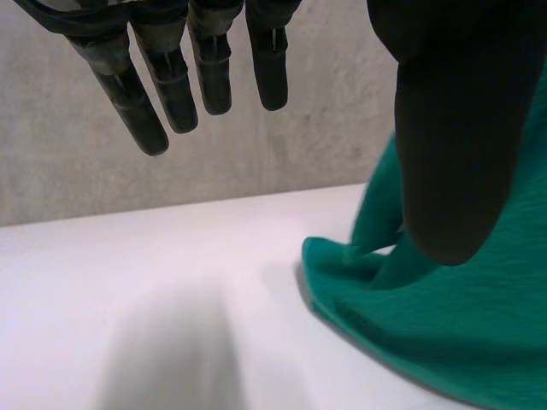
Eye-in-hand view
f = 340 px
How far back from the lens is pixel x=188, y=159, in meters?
0.658 meters.
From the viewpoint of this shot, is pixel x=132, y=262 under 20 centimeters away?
Nope.
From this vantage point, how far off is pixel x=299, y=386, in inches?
8.6 inches.
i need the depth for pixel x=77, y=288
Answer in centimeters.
36.6 centimeters.
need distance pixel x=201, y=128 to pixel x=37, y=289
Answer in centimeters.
39.0 centimeters.
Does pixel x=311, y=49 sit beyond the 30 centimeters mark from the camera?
Yep.
